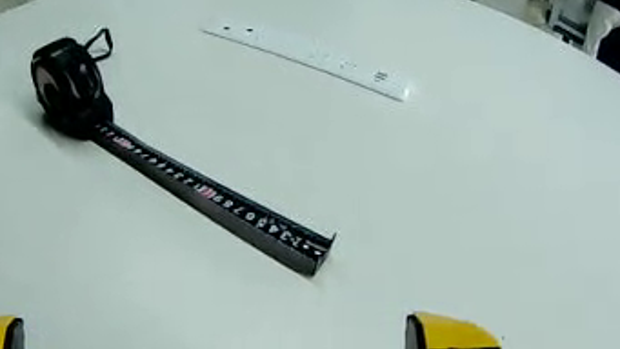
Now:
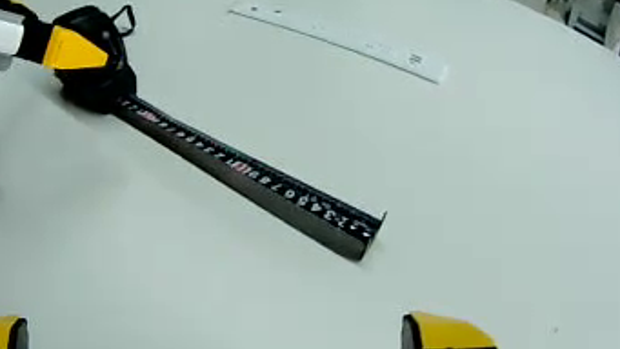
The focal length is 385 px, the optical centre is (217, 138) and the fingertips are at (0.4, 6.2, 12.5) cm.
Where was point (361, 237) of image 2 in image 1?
[312, 255]
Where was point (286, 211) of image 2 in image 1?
[247, 233]
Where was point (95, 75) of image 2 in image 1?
[74, 105]
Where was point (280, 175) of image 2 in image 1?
[242, 199]
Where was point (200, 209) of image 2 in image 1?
[170, 231]
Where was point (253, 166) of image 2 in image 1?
[218, 190]
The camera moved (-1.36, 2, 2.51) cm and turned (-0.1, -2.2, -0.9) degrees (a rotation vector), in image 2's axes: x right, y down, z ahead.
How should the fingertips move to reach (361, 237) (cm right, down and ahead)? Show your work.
In image 1: (312, 255)
Lens distortion: too large to triangulate
Estimated depth ~ 20.9 cm
Right of the camera ~ 8.4 cm
Down from the camera ~ 5.8 cm
From the fingertips = (right, down, depth) - fingertips = (8.4, 5.8, 20.9) - (0.4, 6.2, 12.5) = (8.0, -0.4, 8.4) cm
If I closed now, would that point be between the fingertips? no
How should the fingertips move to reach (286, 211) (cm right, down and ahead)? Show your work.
In image 1: (247, 233)
Lens distortion: small
With the camera's turn undone = (247, 233) rotated by (0.1, 2.2, 0.9) degrees = (260, 233)
Parallax in x = 260 - 286 = -26 px
Pixels from centre = 260 - 217 = 43 px
Depth = (focal length * move right - pixels from centre * move ahead) / parallax = (385 * (-1.36) - 43 * 2.51) / (-26) = (-523.6 - 107.93) / (-26) = -631.53 / (-26) = 24.3 cm
Right of the camera = (x - centre x) * depth / focal length = (286 - 217) * 24.3 / 385 = 4.4 cm
Down from the camera = (y - centre y) * depth / focal length = (211 - 138) * 24.3 / 385 = 4.6 cm
From the fingertips = (right, down, depth) - fingertips = (4.4, 4.6, 24.3) - (0.4, 6.2, 12.5) = (4.0, -1.6, 11.8) cm
If I closed now, would that point be between the fingertips? no
